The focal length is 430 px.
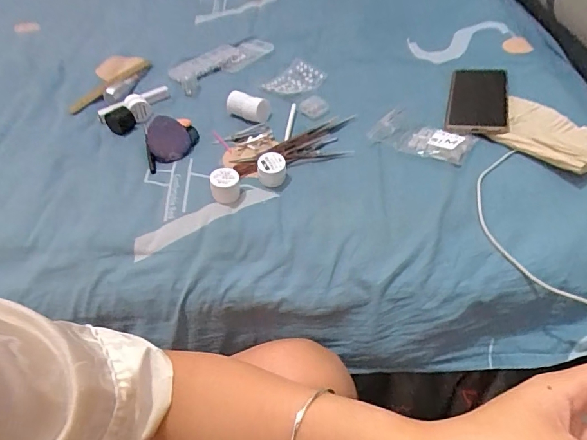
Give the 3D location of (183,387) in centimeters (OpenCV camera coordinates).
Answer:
(-8.0, 12.2, 31.1)

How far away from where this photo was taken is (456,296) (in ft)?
1.459

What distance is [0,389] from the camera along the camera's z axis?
23.2cm

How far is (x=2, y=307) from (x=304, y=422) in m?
0.202

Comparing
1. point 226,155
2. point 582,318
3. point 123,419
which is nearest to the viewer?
point 123,419

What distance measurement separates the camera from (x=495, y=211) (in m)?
0.462

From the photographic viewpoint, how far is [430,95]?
60.5cm

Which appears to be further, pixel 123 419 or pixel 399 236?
pixel 399 236

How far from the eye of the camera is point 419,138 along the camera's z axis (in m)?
0.543

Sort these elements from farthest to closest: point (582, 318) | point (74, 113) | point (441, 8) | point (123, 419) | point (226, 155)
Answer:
point (441, 8) > point (74, 113) > point (226, 155) > point (582, 318) > point (123, 419)

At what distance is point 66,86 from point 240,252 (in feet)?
1.614

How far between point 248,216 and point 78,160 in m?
0.271

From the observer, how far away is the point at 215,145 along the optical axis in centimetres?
59.3

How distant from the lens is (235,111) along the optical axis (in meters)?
0.641

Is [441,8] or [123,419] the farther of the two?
[441,8]

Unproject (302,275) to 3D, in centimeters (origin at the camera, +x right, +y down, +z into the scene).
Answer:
(0.9, 6.1, 46.6)

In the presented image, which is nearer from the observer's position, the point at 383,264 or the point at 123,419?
the point at 123,419

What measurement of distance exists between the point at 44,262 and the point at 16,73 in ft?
1.551

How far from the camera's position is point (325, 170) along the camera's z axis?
53.8 centimetres

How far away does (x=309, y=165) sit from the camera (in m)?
0.548

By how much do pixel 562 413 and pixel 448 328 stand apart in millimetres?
222

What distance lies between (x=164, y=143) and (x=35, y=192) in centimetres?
17.5

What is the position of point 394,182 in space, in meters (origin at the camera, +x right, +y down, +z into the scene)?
(0.119, -0.045, 0.505)
